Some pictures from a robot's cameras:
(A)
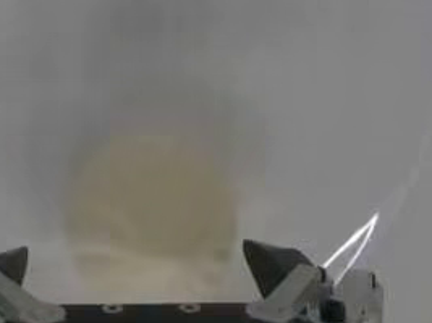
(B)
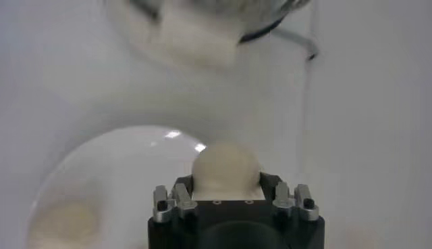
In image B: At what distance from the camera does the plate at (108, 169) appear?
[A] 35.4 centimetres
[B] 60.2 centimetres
A
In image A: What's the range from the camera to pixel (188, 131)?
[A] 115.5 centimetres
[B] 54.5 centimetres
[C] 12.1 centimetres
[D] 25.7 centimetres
D
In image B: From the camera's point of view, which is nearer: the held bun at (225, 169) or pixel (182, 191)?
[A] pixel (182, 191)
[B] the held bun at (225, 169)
A
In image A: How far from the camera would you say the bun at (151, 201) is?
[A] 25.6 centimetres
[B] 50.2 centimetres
A
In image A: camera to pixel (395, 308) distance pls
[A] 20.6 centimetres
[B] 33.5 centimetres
B
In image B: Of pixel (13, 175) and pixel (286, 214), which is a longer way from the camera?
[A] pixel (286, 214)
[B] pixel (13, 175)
B
